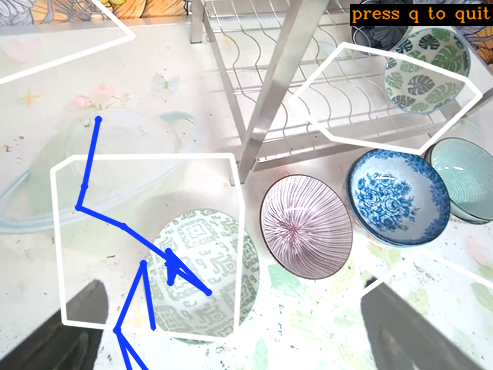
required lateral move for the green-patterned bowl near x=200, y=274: left
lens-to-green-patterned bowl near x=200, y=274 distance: 12 in
